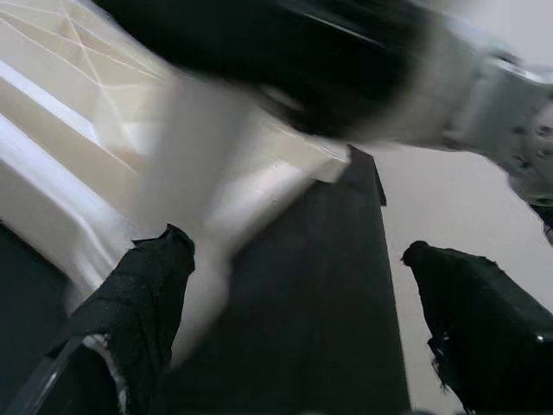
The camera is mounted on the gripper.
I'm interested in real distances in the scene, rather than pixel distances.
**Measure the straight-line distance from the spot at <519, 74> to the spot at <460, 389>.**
Approx. 6 in.

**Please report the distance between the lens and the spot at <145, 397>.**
Approx. 3 in.

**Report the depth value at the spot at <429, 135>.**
Approx. 7 in.

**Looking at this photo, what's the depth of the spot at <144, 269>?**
Approx. 3 in.

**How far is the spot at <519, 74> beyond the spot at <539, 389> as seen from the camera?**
Approx. 4 in.

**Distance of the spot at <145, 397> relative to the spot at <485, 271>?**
Approx. 3 in.

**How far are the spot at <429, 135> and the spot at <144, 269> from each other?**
Approx. 6 in.

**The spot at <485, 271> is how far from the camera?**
Approx. 3 in.

